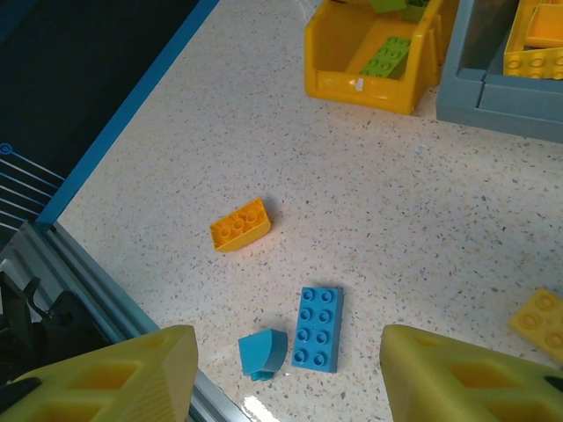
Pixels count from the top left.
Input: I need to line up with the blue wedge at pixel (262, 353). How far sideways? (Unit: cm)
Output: Left: 1.8 cm
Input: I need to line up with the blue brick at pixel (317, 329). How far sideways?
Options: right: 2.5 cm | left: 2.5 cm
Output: right: 2.5 cm
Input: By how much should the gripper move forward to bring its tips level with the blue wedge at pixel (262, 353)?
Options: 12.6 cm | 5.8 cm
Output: 12.6 cm
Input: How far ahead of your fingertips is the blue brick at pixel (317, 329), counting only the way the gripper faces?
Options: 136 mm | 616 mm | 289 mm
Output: 136 mm
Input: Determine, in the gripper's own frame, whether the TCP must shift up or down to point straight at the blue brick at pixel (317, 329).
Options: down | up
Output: down
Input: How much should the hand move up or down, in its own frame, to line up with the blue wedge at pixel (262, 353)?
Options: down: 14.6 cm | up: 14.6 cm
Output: down: 14.6 cm
